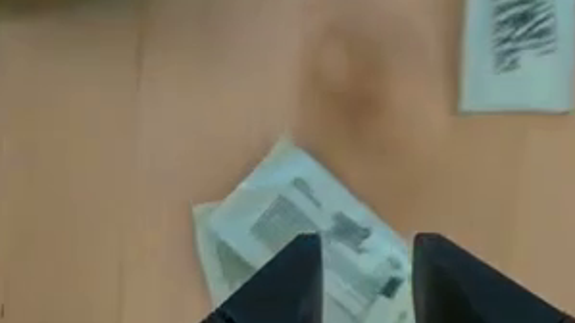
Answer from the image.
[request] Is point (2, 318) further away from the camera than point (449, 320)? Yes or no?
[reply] yes
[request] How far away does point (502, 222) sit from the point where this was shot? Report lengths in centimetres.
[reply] 18.9
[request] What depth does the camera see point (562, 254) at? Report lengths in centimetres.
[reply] 19.0
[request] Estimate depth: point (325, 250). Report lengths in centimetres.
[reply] 18.9
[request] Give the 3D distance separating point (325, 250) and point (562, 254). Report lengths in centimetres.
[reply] 7.3
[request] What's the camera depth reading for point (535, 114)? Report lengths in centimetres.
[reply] 18.8
